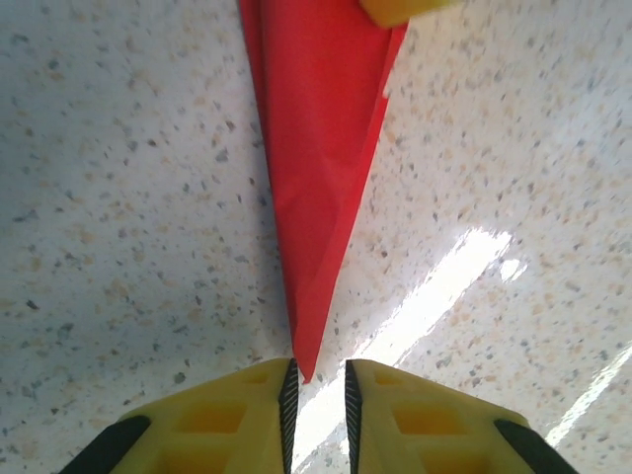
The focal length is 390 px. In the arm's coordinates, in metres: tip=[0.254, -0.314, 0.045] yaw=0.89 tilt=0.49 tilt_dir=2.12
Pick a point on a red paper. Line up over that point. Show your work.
Red paper: at (321, 61)
Where the gripper would land: (305, 345)
Offset right in the image: about 0.004 m
Offset up in the image: about 0.088 m
Image right, in the arm's axes = (cos(yaw), sin(yaw)) = (cos(0.89), sin(0.89)) = (0.629, 0.777)
Image up, in the arm's axes = (-sin(yaw), cos(yaw)) = (-0.777, 0.629)
Move = offset right * image right + offset up * image up = 0.004 * (0.629, 0.777) + 0.088 * (-0.777, 0.629) = (-0.066, 0.058) m
Target = tip + move = (0.254, -0.314) + (-0.066, 0.058) = (0.188, -0.256) m
Distance to move = sqrt((-0.066)^2 + 0.058^2) = 0.088 m
Lined up already (within 0.02 m)? 0.088 >= 0.02, so no
